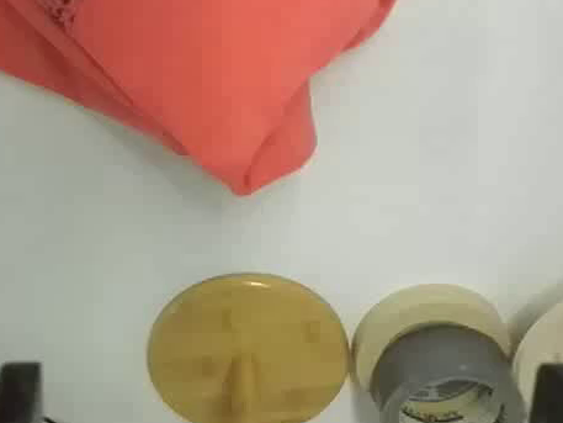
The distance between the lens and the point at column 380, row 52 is 64 centimeters.
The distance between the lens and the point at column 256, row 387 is 70 centimeters.
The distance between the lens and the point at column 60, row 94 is 62 centimeters.
